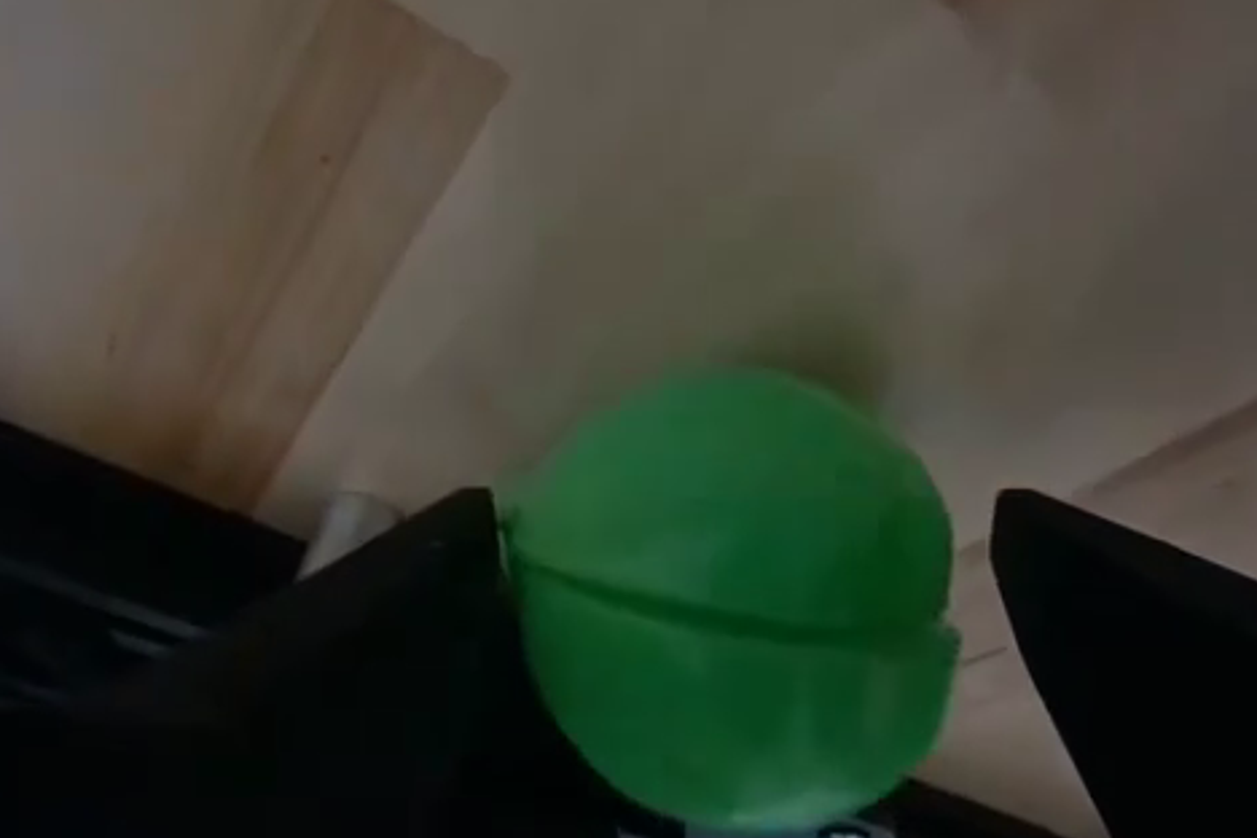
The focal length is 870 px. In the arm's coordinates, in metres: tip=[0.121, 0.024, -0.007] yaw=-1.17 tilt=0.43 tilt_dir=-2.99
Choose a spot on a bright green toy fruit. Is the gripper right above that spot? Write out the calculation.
Bright green toy fruit: at (729, 597)
Going straight down, the gripper lands at: (749, 538)
Error right in the picture ~ -0.002 m
Error up in the picture ~ 0.021 m (measured in the arm's xy plane; from this camera angle, the point appears below the landing spot)
Picture right, in the arm's axes = (cos(yaw), sin(yaw)) = (cos(-1.17), sin(-1.17)) = (0.390, -0.921)
Picture up, in the arm's axes = (-sin(yaw), cos(yaw)) = (0.921, 0.390)
Move = error right * picture right + error up * picture up = -0.002 * (0.390, -0.921) + 0.021 * (0.921, 0.390) = (0.019, 0.010) m
New position = tip + move = (0.121, 0.024) + (0.019, 0.010) = (0.140, 0.034) m
Length of the move = sqrt(0.019**2 + 0.010**2) = 0.021 m
Lined up (within 0.02 m)? 0.021 >= 0.02, so no
